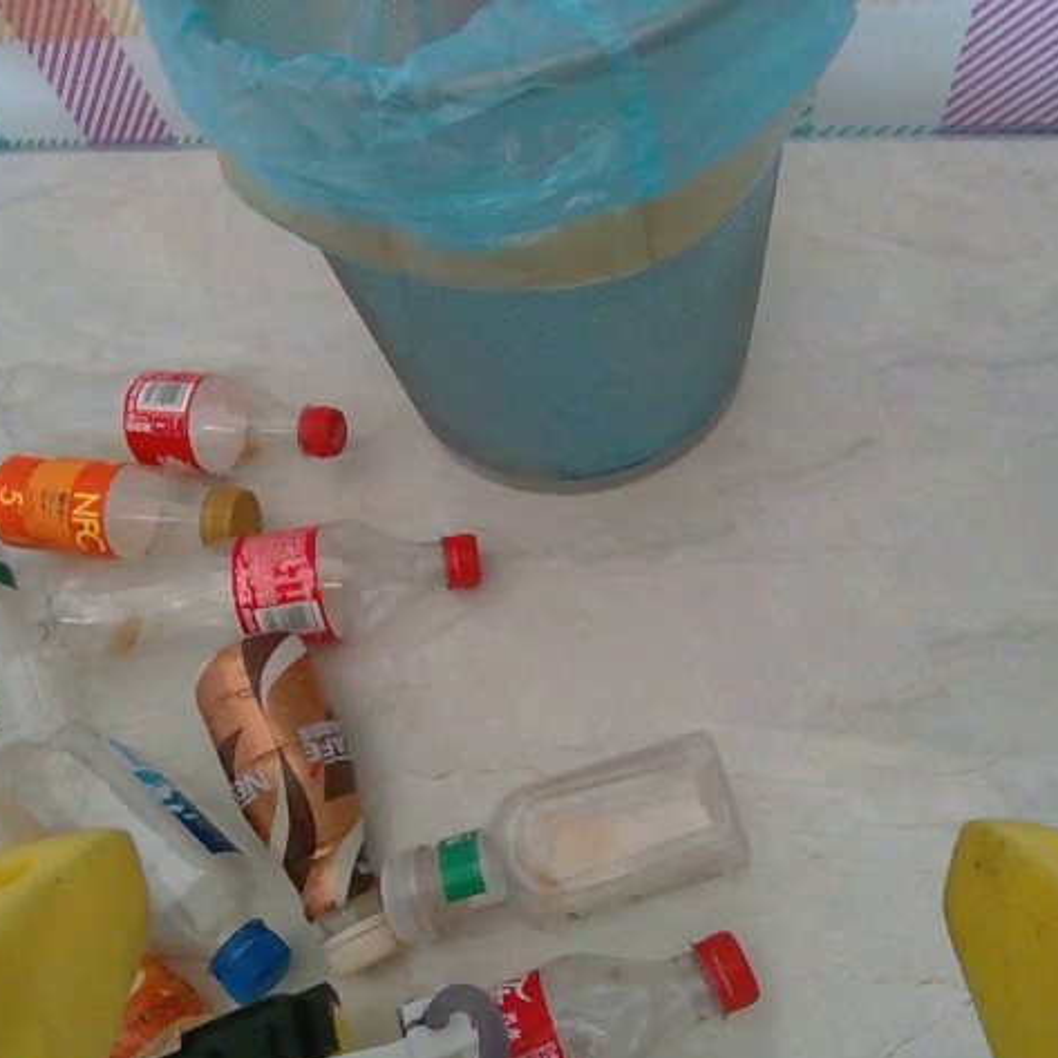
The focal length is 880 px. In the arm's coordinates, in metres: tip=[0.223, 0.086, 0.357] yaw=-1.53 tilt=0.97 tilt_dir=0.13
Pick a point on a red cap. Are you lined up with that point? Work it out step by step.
Red cap: pixel (725, 962)
Where the gripper would land, going straight down: (643, 988)
Error right in the image ≈ 0.036 m
Error up in the image ≈ 0.009 m
Image right, in the arm's axes = (cos(yaw), sin(yaw)) = (cos(-1.53), sin(-1.53)) = (0.041, -0.999)
Image up, in the arm's axes = (-sin(yaw), cos(yaw)) = (0.999, 0.041)
Move = error right * image right + error up * image up = 0.036 * (0.041, -0.999) + 0.009 * (0.999, 0.041) = (0.010, -0.036) m
Goal = tip + move = (0.223, 0.086) + (0.010, -0.036) = (0.233, 0.050) m
Length of the move = sqrt(0.010^2 + (-0.036)^2) = 0.037 m
Lined up (within 0.02 m)? 0.037 >= 0.02, so no
